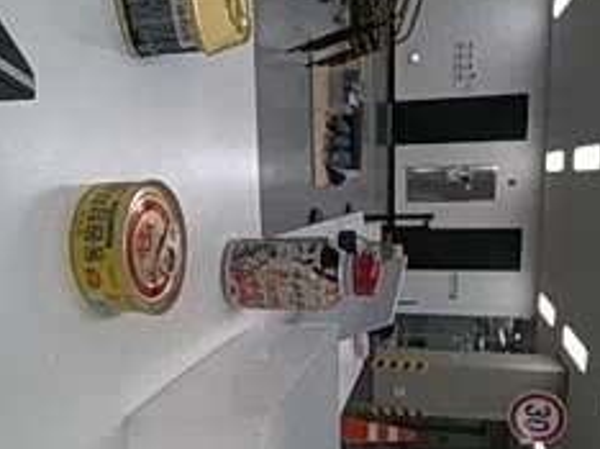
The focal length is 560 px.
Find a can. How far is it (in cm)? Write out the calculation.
Pixel: (129, 239)
Edges: (128, 183), (128, 309)
Size in pixels = 309 − 183 = 126 px
True size ≈ 6.7 cm
Depth = focal length × true size ÷ size in pixels = 560 × 6.7 ÷ 126 = 29.8 cm
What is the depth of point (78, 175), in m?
0.294
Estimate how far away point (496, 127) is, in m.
9.688
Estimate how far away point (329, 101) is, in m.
4.827
